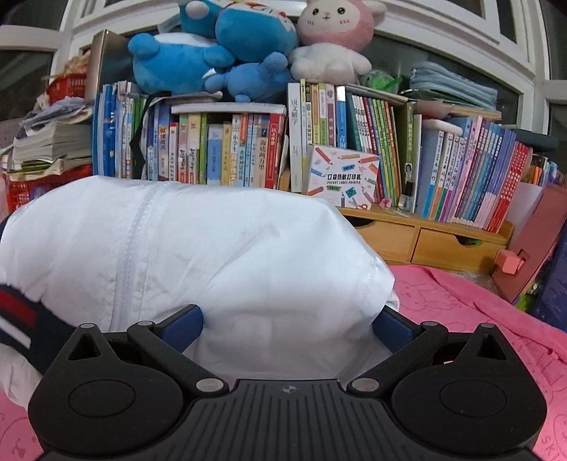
Input: What's the camera's distance to the surface at (84,351)? Measure in centimetres. Tell me briefly.
Output: The depth is 6.0 cm.
Input: how far away is the surface at (269,356) from the camera in this shot
Measure in centimetres. Tell me briefly.
Output: Its depth is about 11.3 cm.
Input: Checking: how far is the jacket at (230,249) from my camera right now? Measure in centimetres. Tell me briefly. If it isn't there, say 'missing'.
Output: Around 12.0 cm.
